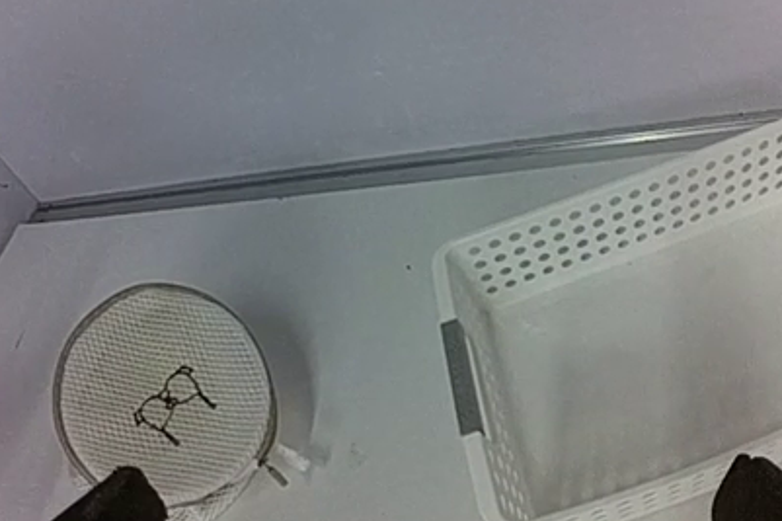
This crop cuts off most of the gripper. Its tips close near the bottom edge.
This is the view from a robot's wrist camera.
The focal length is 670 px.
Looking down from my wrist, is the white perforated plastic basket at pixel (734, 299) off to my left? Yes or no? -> no
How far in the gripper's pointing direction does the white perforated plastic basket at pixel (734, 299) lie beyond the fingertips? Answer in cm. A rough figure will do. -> around 30 cm
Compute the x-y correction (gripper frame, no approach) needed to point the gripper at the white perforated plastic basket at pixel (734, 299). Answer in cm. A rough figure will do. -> right by 21 cm; down by 19 cm
